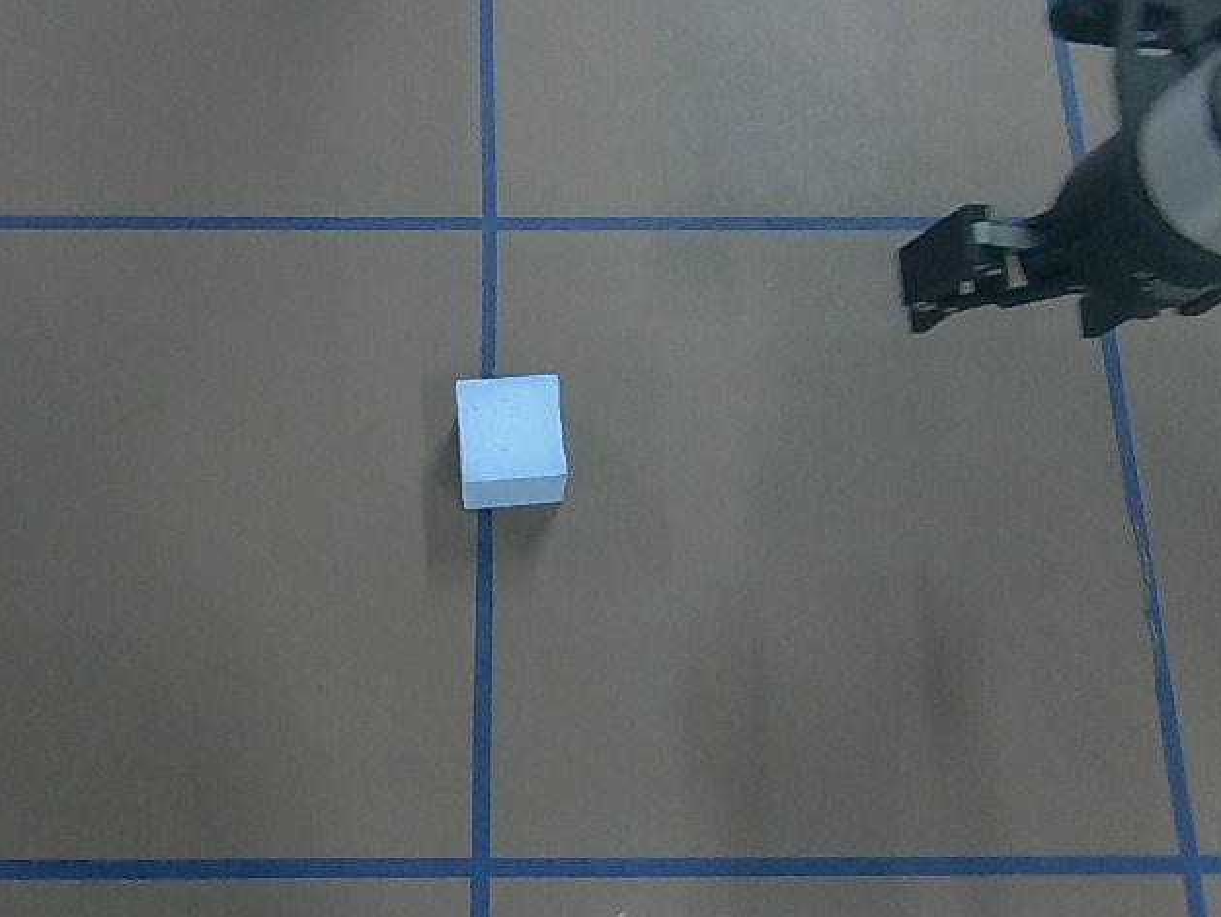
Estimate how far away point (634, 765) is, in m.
0.781
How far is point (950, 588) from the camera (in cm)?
81.9
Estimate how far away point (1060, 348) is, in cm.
86.6
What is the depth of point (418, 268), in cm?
89.2
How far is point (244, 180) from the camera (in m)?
0.908
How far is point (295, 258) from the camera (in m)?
0.889
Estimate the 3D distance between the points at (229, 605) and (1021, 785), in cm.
47.1
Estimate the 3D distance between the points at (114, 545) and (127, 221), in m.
0.218
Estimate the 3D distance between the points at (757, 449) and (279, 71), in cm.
41.3
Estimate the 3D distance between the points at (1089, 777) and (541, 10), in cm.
60.6
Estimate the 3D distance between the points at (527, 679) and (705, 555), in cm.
13.0
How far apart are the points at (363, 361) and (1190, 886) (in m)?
0.566
